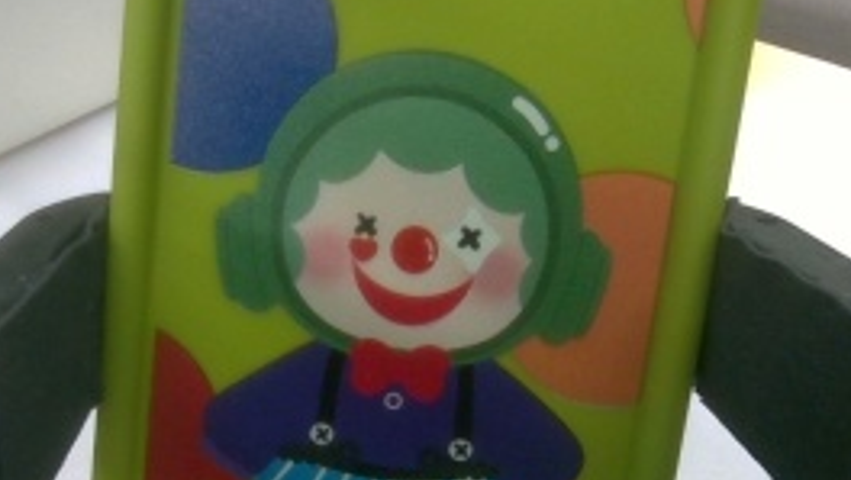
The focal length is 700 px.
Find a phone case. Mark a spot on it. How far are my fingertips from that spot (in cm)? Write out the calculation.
Where the fingertips would meet: pixel (386, 234), depth ≈ 11.2 cm
Phone case: pixel (440, 33), depth ≈ 7.7 cm
Forward = object depth − fingertip depth = 7.7 − 11.2 = -3.5 cm
Right of the fingertips ≈ 0.3 cm
Down from the fingertips ≈ -2.5 cm
Total distance = √(forward² + right² + down²) = √((-3.5)² + 0.3² + (-2.5)²) = 4.3 cm
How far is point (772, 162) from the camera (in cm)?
30.7
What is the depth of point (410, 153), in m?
0.078
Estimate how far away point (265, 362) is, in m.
0.084
